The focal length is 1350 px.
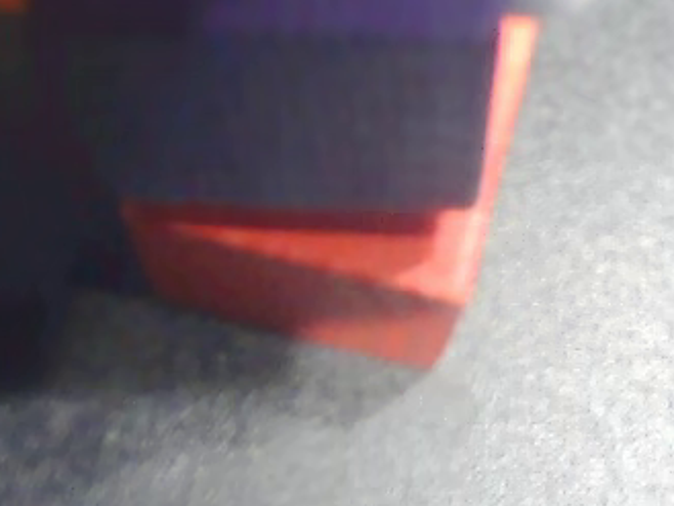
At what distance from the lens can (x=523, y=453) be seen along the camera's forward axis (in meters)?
0.098

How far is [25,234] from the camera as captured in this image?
3.88 inches

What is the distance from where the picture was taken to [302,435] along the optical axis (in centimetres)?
9.6

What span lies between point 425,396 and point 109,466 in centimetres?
2.3

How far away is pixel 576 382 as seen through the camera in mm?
100

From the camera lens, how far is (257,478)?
0.095 m

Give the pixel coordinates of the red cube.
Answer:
[324, 273]

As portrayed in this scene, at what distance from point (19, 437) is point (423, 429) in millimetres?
28

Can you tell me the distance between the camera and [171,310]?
9.8 centimetres

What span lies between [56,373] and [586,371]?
39 mm

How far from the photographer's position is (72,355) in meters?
0.096

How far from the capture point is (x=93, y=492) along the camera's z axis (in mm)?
93

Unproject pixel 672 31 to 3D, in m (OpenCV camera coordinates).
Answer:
(0.029, -0.019, 0.113)

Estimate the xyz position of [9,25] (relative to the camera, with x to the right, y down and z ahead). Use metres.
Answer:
(-0.025, -0.017, 0.104)
